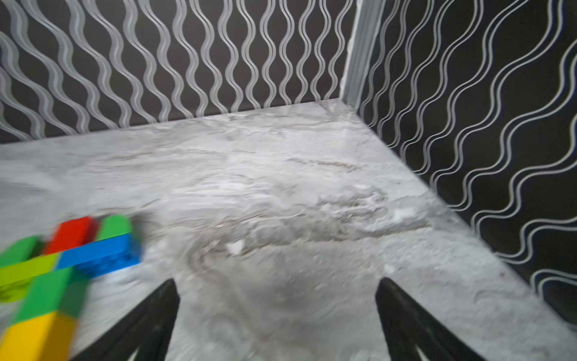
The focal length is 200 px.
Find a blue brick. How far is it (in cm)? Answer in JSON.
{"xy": [105, 256], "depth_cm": 20.3}
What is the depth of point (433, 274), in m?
0.22
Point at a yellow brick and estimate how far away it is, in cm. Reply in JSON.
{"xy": [45, 346], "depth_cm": 15.6}
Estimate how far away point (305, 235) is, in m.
0.26
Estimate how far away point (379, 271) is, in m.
0.23
